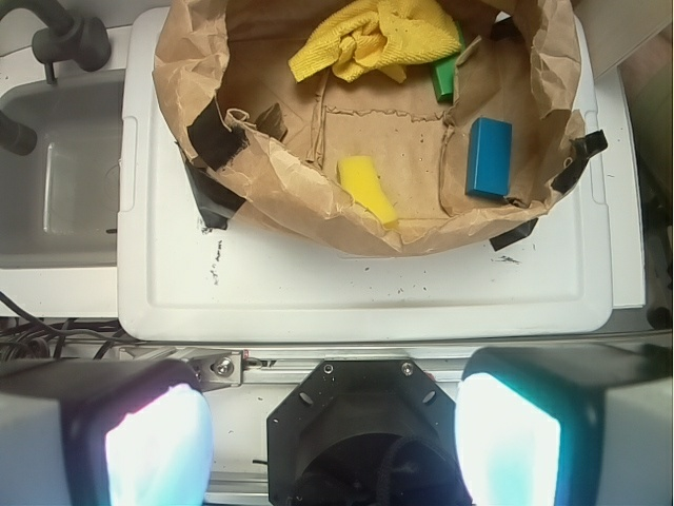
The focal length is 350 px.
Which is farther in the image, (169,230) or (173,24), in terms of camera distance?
(169,230)

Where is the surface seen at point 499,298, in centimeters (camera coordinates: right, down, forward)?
(14.8, 3.4, 28.1)

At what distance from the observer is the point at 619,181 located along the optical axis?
0.286m

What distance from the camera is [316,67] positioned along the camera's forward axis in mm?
266

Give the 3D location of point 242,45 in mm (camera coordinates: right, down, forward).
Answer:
(-68, -187, 297)

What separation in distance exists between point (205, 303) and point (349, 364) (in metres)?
0.127

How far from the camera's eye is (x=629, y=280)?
28.1 centimetres

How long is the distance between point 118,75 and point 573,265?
446 mm

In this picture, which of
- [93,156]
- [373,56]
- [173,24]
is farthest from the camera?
[93,156]

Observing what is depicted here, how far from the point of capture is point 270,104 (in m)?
0.295

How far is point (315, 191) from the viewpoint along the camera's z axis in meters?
0.166

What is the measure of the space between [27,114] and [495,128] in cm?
46.2

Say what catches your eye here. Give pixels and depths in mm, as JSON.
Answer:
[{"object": "white tray", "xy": [348, 286], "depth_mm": 285}, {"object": "blue block", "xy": [490, 157], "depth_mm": 272}, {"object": "grey sink", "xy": [58, 179], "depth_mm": 364}, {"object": "bag", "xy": [285, 179], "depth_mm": 168}]

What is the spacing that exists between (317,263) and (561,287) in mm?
206

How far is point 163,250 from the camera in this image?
0.290m

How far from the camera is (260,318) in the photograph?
0.285m

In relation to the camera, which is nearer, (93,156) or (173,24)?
(173,24)

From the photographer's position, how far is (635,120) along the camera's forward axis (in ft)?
0.946
